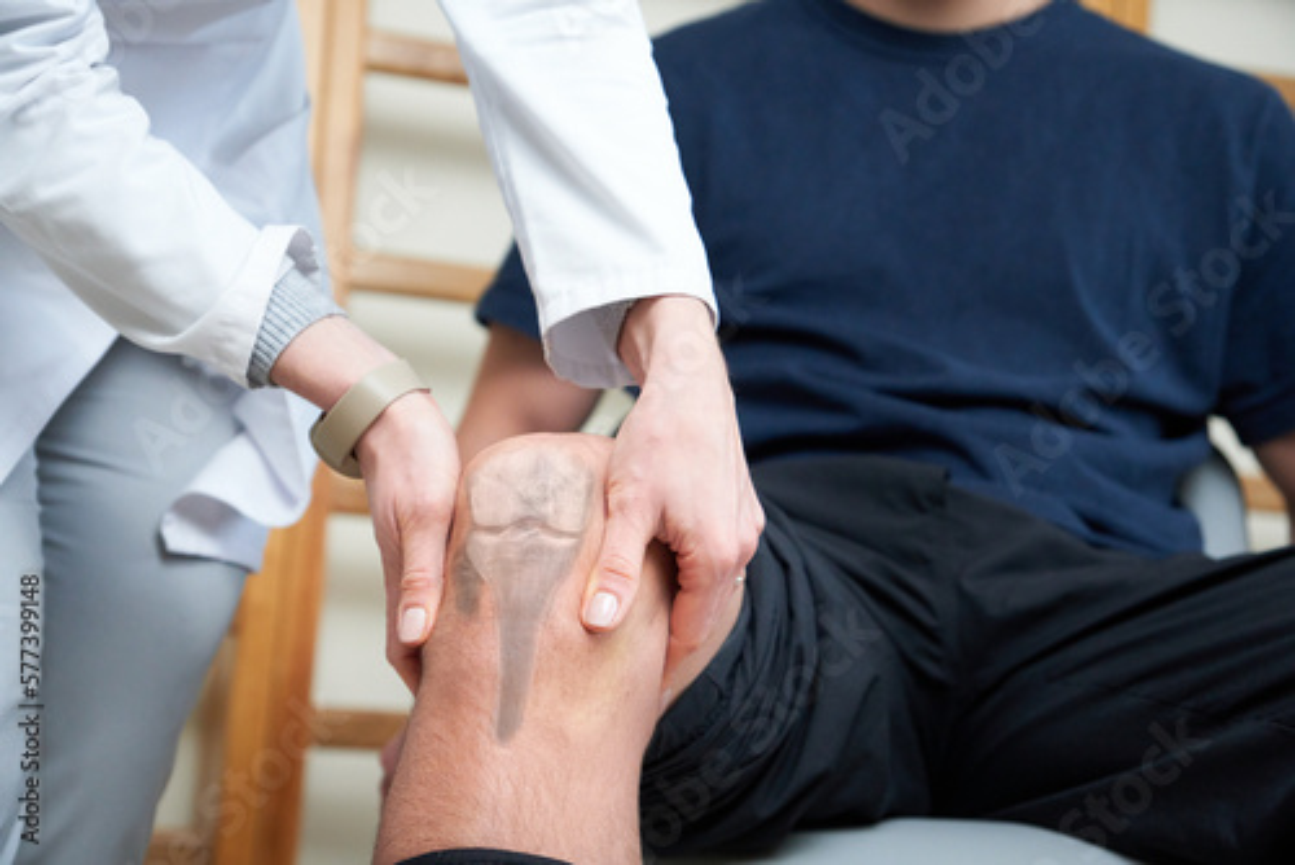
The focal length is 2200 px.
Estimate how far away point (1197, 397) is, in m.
1.87
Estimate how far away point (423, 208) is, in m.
2.45
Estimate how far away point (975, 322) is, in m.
1.83
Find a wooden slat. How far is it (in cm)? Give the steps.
Location: (418, 278)
Edge pixels: (348, 270), (488, 283)
Span in pixels = sqrt((488 - 348)^2 + (283 - 270)^2) = 141 px
Actual span ≈ 15.0 cm
Distance = focal length * actual span / span in pixels = 2200 * 15.0 / 141 = 234.0 cm
